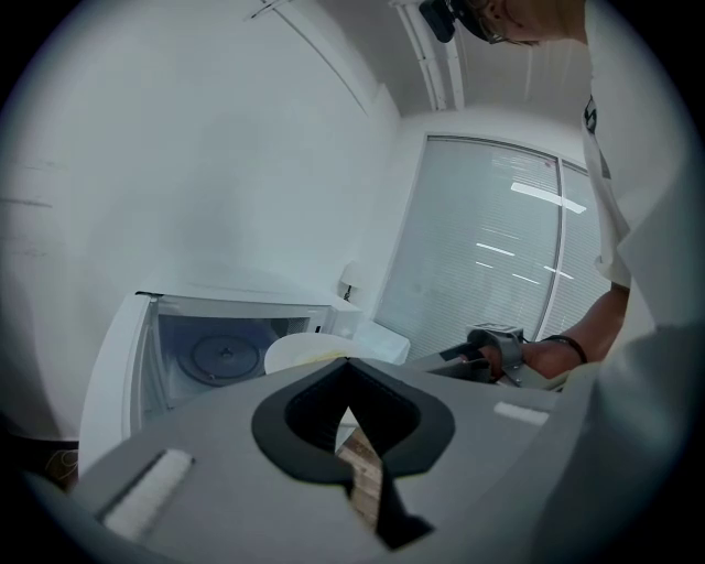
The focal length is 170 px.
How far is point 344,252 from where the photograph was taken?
1.133 m

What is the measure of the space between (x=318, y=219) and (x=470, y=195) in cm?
102.8

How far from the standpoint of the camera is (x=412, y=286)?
110.2cm

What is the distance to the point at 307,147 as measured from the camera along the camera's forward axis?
25.60 inches

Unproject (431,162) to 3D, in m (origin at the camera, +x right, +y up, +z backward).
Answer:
(0.623, 0.929, -1.062)

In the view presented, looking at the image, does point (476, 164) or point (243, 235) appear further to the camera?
point (476, 164)

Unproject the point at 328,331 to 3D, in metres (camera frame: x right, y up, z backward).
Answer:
(-0.053, -0.118, -0.382)

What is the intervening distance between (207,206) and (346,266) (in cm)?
90.2

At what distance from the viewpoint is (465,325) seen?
3.004 feet

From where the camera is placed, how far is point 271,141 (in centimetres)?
51.4

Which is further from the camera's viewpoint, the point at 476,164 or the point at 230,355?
the point at 476,164

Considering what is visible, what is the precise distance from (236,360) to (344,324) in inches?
11.64

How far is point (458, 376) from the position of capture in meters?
0.140

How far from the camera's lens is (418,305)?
1075 mm

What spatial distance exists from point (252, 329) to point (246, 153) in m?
0.631

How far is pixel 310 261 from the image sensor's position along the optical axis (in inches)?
36.31

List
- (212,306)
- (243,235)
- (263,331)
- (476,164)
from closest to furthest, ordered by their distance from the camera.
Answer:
(212,306) < (263,331) < (243,235) < (476,164)

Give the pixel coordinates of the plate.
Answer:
[300,350]
